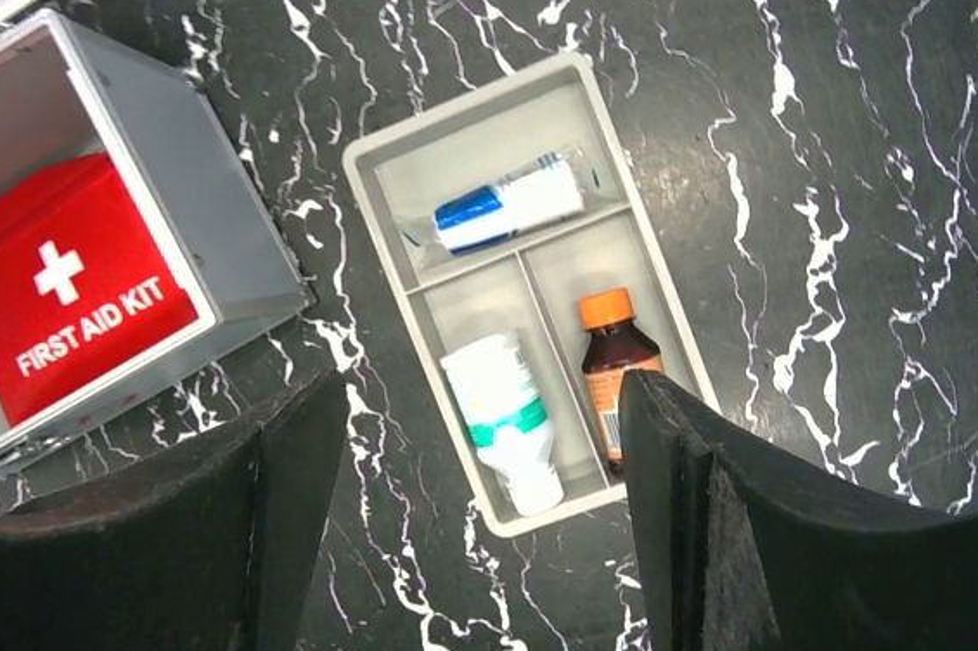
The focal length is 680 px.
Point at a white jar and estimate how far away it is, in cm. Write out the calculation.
Position in the image: (511, 431)
Edge pixels: (475, 341), (543, 511)
Span in the image = √((543 − 475)² + (511 − 341)²) = 183 px
True span ≈ 10.3 cm
Distance = focal length × true span ÷ span in the image = 680 × 10.3 ÷ 183 = 38.3 cm
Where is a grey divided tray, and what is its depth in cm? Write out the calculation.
Position in the image: (523, 284)
Edge pixels: (460, 99), (616, 499)
Span in the image = √((616 − 460)² + (499 − 99)²) = 429 px
True span ≈ 23.4 cm
Distance = focal length × true span ÷ span in the image = 680 × 23.4 ÷ 429 = 37.1 cm
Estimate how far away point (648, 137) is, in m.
0.391
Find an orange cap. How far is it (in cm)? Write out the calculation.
Position in the image: (608, 307)
Edge pixels: (580, 314), (631, 302)
Span in the image = √((631 − 580)² + (314 − 302)²) = 52 px
True span ≈ 2.8 cm
Distance = focal length × true span ÷ span in the image = 680 × 2.8 ÷ 52 = 36.6 cm
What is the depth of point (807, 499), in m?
0.075
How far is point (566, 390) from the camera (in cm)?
40.8
